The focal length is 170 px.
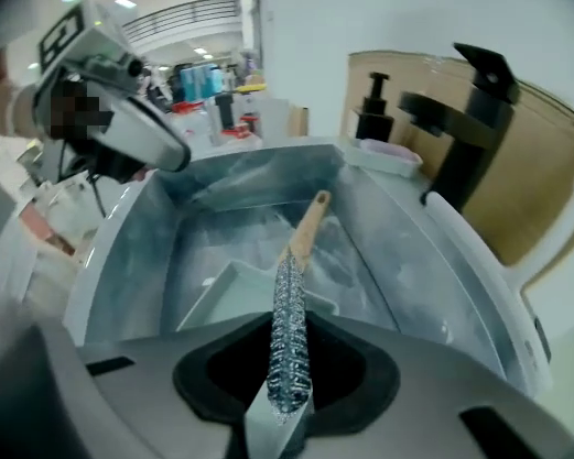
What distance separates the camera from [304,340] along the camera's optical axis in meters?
0.075

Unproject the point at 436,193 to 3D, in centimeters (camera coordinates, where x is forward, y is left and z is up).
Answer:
(14.7, -17.0, 4.2)

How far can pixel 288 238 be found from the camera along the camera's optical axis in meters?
0.305

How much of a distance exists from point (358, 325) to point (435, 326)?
0.147 metres

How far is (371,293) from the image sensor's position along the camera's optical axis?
0.764 ft

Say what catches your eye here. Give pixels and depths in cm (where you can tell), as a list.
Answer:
- pan (228, 285): 22.9 cm
- black faucet (472, 121)
- soap dispenser (374, 110): 23.3 cm
- scrubber (290, 285): 10.5 cm

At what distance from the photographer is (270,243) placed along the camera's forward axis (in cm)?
29.6

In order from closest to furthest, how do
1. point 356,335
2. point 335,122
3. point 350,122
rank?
point 356,335, point 350,122, point 335,122

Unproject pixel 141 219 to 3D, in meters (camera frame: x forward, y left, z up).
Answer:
(0.201, 0.214, 0.015)

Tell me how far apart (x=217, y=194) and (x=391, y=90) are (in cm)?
42.6

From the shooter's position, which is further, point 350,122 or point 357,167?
point 350,122

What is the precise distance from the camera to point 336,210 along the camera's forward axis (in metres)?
0.340

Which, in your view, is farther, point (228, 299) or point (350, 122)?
point (350, 122)

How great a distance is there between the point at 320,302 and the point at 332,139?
30.3cm

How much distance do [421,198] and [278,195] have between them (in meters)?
0.264

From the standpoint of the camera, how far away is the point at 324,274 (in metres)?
0.259

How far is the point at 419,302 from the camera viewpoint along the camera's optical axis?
0.155m

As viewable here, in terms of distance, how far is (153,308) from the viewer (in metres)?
0.184
